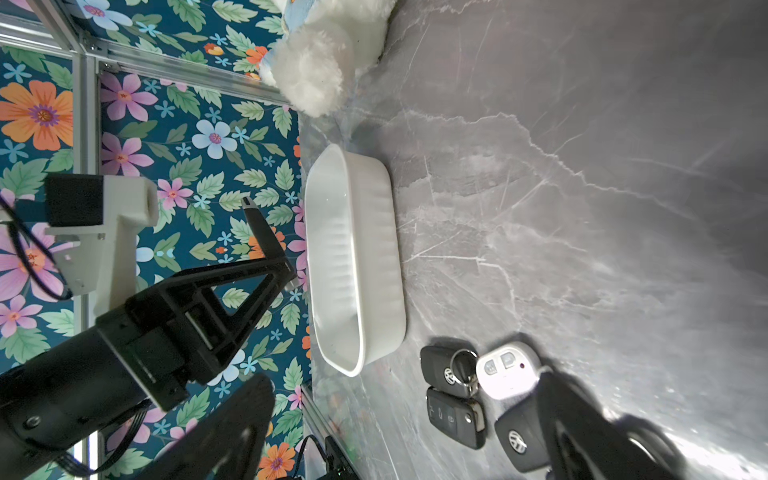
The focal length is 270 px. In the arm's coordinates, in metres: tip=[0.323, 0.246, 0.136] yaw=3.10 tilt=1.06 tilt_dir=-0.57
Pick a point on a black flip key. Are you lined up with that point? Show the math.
Black flip key: at (518, 427)
Spot straight below the gripper: (570, 323)
Offset right in the image ≈ -0.026 m
Offset up in the image ≈ -0.070 m
Image right, in the arm's axes = (cos(yaw), sin(yaw)) = (cos(3.10), sin(3.10)) = (-0.999, 0.042)
Image up, in the arm's axes = (-sin(yaw), cos(yaw)) = (-0.042, -0.999)
Move = offset right × image right + offset up × image up = -0.026 × (-0.999, 0.042) + (-0.070) × (-0.042, -0.999) = (0.029, 0.069) m
New position = tip + move = (0.323, 0.246) + (0.029, 0.069) = (0.352, 0.315) m
Distance to move = √(0.029² + 0.069²) = 0.075 m
Lined up (within 0.02 m)? 0.075 ≥ 0.02, so no
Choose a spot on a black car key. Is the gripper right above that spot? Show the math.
Black car key: at (457, 417)
Spot straight below the gripper: (570, 323)
Offset right in the image ≈ -0.079 m
Offset up in the image ≈ -0.093 m
Image right, in the arm's axes = (cos(yaw), sin(yaw)) = (cos(3.10), sin(3.10)) = (-0.999, 0.042)
Image up, in the arm's axes = (-sin(yaw), cos(yaw)) = (-0.042, -0.999)
Move = offset right × image right + offset up × image up = -0.079 × (-0.999, 0.042) + (-0.093) × (-0.042, -0.999) = (0.083, 0.090) m
New position = tip + move = (0.323, 0.246) + (0.083, 0.090) = (0.406, 0.336) m
Distance to move = √(0.083² + 0.090²) = 0.122 m
Lined up (within 0.02 m)? 0.122 ≥ 0.02, so no
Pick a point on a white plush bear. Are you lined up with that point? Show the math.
White plush bear: at (332, 45)
Spot straight below the gripper: (570, 323)
Offset right in the image ≈ -0.144 m
Offset up in the image ≈ 0.199 m
Image right, in the arm's axes = (cos(yaw), sin(yaw)) = (cos(3.10), sin(3.10)) = (-0.999, 0.042)
Image up, in the arm's axes = (-sin(yaw), cos(yaw)) = (-0.042, -0.999)
Move = offset right × image right + offset up × image up = -0.144 × (-0.999, 0.042) + 0.199 × (-0.042, -0.999) = (0.135, -0.205) m
New position = tip + move = (0.323, 0.246) + (0.135, -0.205) = (0.458, 0.041) m
Distance to move = √(0.135² + (-0.205)²) = 0.245 m
Lined up (within 0.02 m)? 0.245 ≥ 0.02, so no
